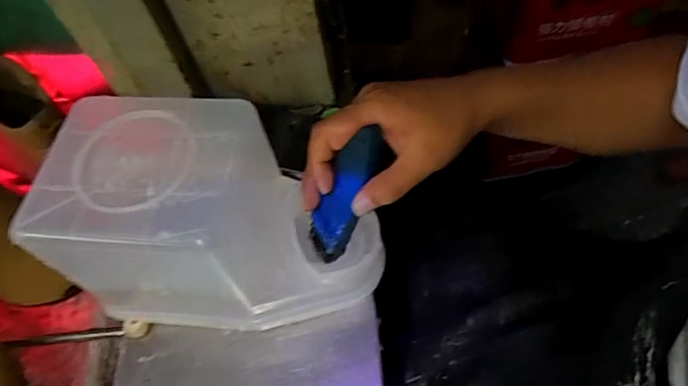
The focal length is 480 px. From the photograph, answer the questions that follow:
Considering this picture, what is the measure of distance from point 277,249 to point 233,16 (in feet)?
0.794

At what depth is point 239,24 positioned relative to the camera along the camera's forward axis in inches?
18.21

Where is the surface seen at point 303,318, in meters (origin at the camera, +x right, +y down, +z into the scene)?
(-0.037, 0.113, 0.430)

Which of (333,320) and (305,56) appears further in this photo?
(305,56)

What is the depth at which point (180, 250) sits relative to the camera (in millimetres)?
313

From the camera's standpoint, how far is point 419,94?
335 mm

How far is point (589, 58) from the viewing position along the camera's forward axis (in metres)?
0.382

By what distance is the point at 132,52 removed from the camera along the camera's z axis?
43.4 centimetres

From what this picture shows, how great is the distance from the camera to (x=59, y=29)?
465 millimetres

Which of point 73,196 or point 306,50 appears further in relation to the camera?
point 306,50

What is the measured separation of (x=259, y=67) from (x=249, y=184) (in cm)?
20.6

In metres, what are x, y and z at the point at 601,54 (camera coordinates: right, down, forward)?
(0.210, -0.113, 0.383)

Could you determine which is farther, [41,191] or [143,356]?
[143,356]

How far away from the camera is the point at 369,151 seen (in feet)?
1.071

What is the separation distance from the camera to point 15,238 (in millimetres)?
325

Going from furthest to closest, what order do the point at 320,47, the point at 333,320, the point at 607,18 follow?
the point at 607,18 → the point at 320,47 → the point at 333,320

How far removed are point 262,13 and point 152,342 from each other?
328 mm

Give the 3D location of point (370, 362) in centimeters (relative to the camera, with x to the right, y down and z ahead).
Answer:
(2.3, 14.8, 41.5)

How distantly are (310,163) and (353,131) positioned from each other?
0.041 m

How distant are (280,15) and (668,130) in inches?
14.25

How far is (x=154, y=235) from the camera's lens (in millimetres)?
310

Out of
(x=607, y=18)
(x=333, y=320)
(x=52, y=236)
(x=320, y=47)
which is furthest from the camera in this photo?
(x=607, y=18)

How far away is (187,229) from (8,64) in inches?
13.72
